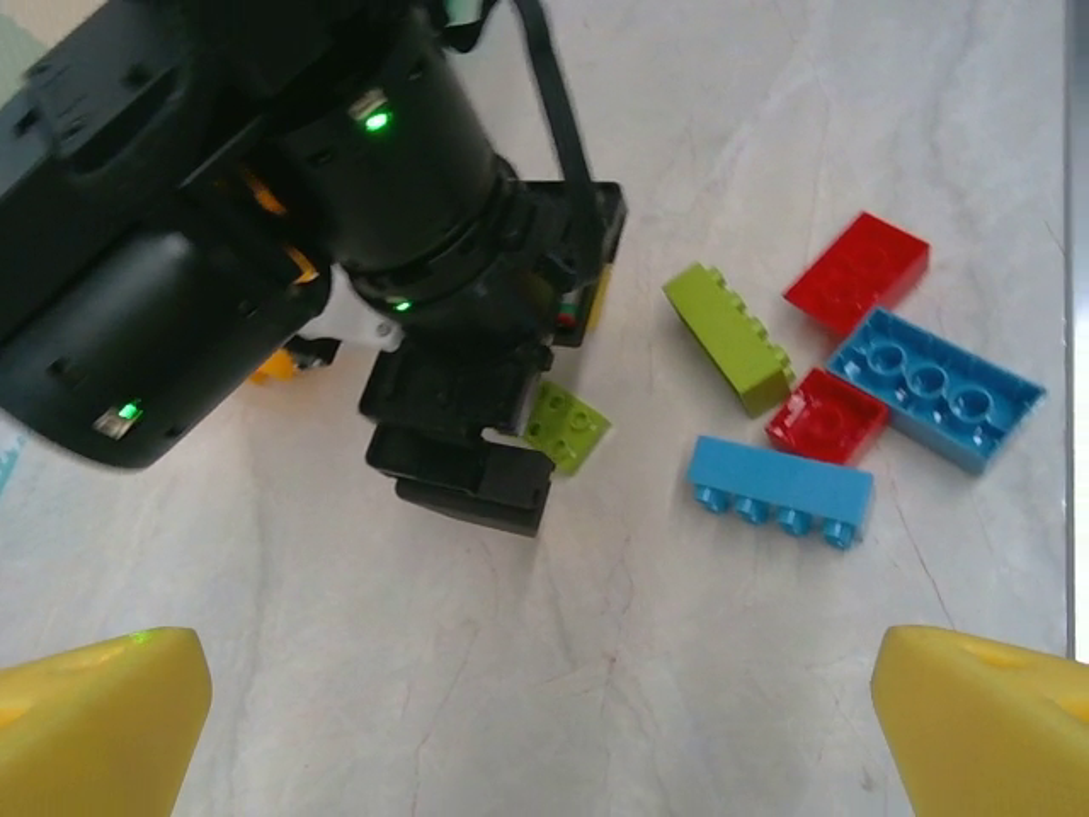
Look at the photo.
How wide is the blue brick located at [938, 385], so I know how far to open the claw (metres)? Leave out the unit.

0.035

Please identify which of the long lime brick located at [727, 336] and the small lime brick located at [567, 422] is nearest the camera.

long lime brick

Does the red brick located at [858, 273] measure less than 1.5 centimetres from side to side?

no

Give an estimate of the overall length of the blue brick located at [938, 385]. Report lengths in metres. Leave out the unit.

0.063

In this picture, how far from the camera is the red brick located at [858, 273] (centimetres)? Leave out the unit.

26.5

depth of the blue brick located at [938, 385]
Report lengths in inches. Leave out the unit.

9.6

